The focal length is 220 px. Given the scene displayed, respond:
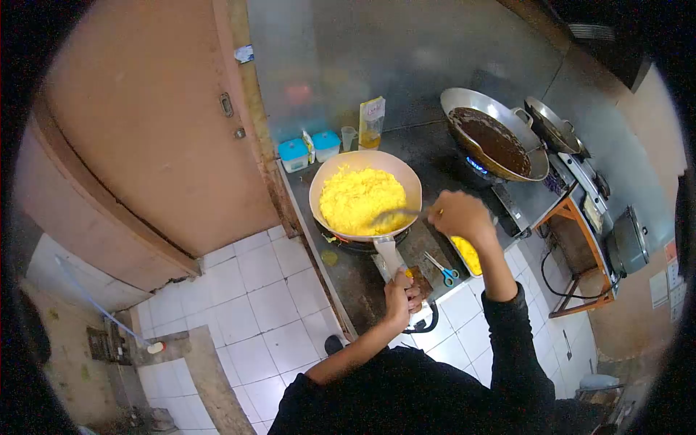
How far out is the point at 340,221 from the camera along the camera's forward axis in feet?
1.91

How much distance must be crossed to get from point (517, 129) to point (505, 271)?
93.7cm

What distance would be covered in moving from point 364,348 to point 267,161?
0.80 metres

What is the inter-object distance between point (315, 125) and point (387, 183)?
0.41 metres

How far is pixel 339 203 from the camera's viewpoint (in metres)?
0.59

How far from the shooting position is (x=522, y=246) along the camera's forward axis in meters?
1.60

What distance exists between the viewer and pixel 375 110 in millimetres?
767

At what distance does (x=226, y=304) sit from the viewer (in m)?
1.31

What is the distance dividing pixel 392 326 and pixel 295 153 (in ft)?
2.23

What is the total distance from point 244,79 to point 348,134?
0.46 metres

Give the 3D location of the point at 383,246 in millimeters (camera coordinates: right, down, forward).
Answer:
(72, 48, 501)

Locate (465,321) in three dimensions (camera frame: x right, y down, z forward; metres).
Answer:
(0.817, 0.693, 1.345)

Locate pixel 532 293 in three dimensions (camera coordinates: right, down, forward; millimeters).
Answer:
(1589, 599, 1412)

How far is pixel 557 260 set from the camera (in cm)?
154.5

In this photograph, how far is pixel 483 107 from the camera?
78.3cm

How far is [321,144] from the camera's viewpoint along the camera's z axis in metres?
0.84

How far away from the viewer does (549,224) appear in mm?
1812

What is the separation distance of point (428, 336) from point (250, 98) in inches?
65.56
